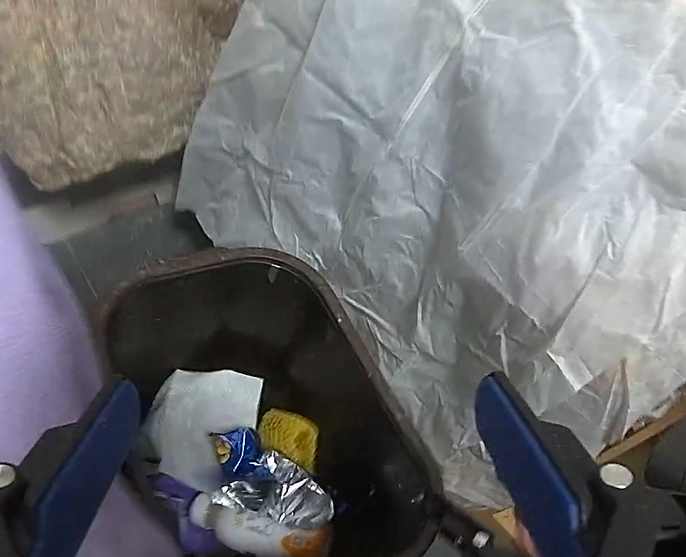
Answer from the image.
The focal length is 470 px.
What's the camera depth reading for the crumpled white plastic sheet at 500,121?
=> 45.0cm
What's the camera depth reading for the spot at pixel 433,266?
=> 58.6cm
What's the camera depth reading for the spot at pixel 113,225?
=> 98.5cm
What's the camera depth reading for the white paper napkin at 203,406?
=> 47.7cm
